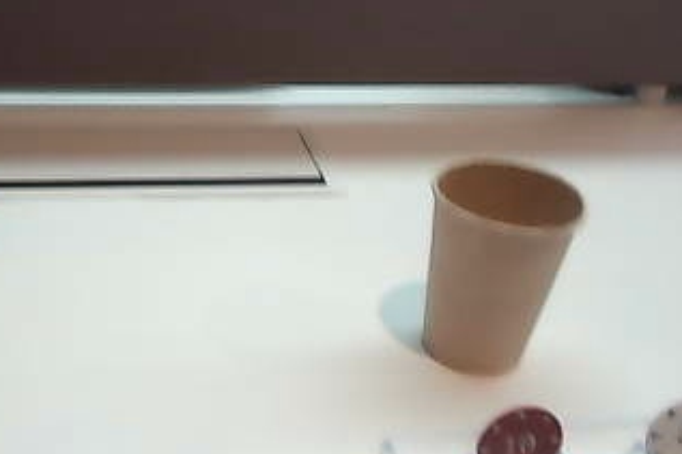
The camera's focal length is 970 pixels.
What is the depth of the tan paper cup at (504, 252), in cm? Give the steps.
True size ~ 10.7 cm
Opposite edges: (496, 372), (510, 164)
Size in the image = sqrt((510 - 496)**2 + (372 - 164)**2) = 208 px
Distance from the camera = focal length * true size / size in the image = 970 * 10.7 / 208 = 49.9 cm
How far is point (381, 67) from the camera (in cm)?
76.3
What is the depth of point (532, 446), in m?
0.42
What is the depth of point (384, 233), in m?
0.62
